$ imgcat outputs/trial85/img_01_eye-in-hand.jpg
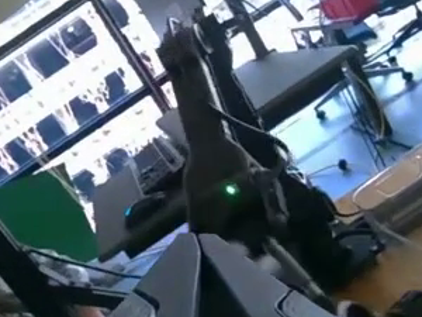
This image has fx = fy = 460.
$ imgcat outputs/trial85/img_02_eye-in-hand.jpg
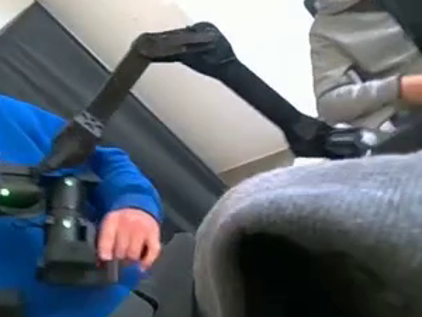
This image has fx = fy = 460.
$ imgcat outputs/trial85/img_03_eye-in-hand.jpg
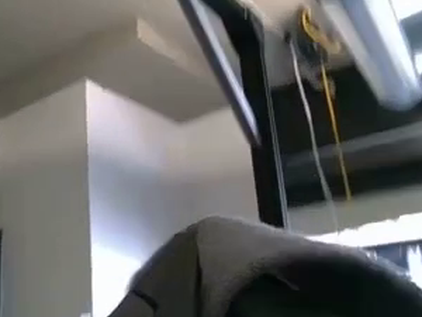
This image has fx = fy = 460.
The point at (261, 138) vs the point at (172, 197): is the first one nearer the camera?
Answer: Yes
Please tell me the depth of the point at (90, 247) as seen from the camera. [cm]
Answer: About 292 cm
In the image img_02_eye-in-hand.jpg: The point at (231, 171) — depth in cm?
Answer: About 397 cm
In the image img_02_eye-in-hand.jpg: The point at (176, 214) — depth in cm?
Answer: About 228 cm
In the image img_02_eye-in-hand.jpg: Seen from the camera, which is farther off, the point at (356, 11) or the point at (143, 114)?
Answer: The point at (143, 114)
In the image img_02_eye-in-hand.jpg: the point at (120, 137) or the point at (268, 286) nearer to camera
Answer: The point at (268, 286)
